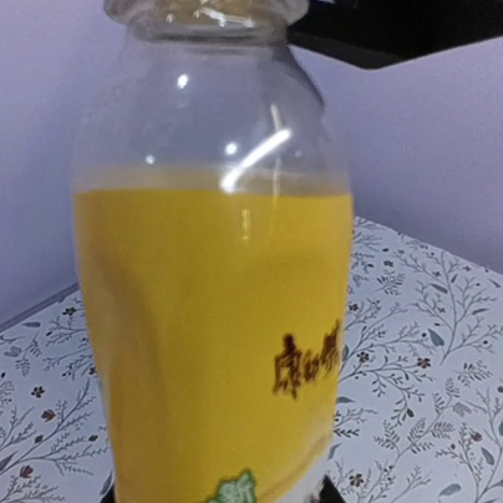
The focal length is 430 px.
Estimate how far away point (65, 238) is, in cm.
60.4
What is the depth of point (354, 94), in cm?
71.2
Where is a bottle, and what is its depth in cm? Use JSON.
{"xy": [213, 202], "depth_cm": 4.4}
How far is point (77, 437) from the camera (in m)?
0.400
